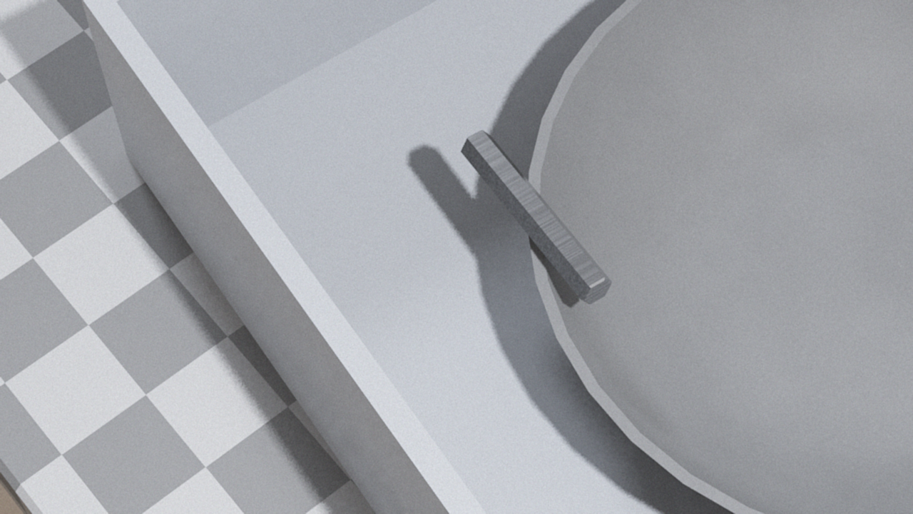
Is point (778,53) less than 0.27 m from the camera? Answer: No
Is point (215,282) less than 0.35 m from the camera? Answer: No
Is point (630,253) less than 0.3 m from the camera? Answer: No
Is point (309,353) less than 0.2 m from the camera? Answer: No
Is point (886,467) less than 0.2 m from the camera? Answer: No
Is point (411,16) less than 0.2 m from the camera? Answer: No
